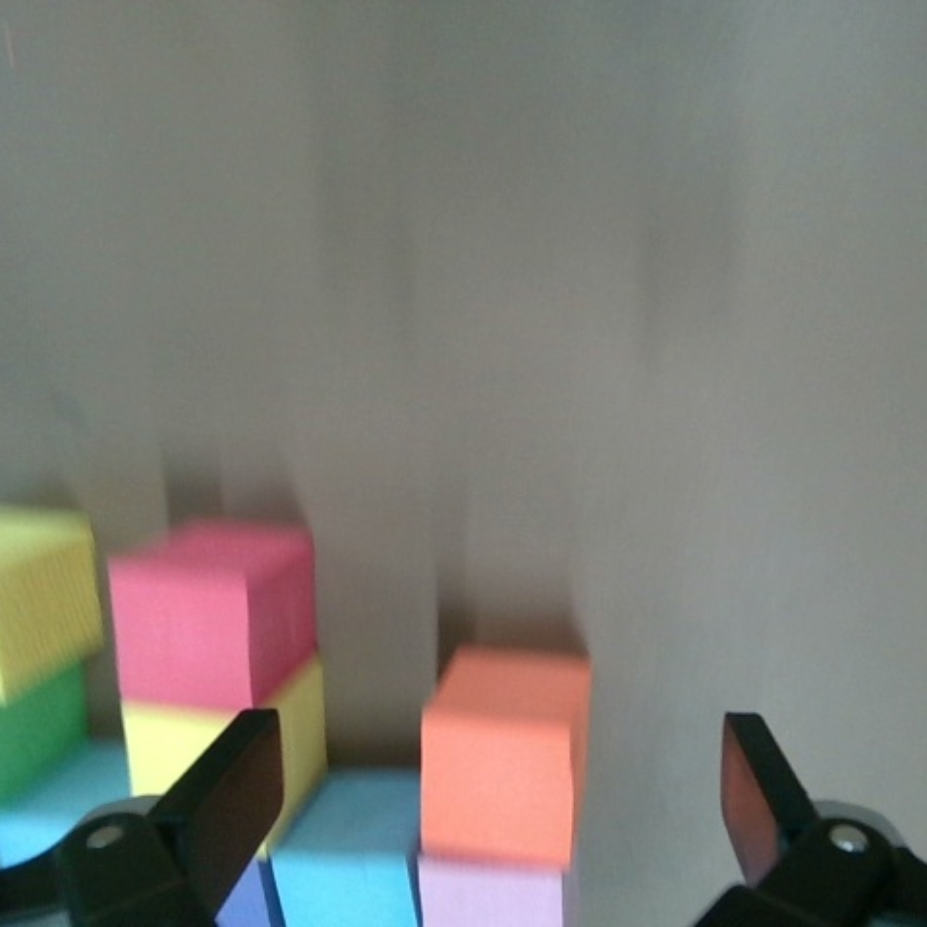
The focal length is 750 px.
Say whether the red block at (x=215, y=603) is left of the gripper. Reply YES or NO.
YES.

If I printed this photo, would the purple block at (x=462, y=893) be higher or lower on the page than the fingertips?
Lower.

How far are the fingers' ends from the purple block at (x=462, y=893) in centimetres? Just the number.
15.6

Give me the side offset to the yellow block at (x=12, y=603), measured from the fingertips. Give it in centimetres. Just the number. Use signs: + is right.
-22.1

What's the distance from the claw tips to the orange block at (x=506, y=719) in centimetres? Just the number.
11.3

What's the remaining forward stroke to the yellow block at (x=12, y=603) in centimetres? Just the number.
15.5

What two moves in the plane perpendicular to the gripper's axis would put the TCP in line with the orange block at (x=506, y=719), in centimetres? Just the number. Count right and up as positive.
-0.5, -3.8

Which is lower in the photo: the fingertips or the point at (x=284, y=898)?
The point at (x=284, y=898).

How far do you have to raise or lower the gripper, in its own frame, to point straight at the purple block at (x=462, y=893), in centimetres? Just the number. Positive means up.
-10.8

